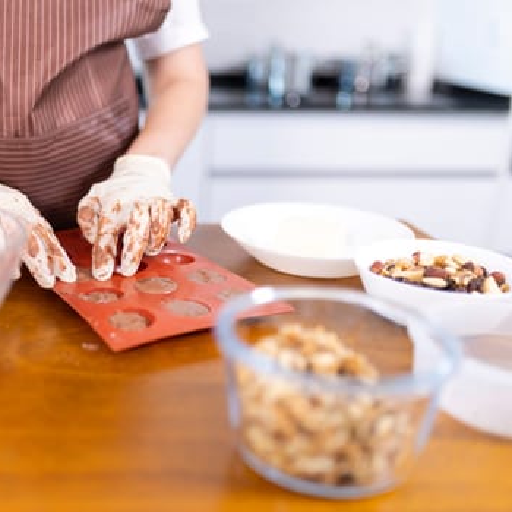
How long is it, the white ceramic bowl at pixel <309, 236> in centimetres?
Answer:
20.9
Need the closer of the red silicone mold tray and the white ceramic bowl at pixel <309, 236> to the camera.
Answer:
red silicone mold tray
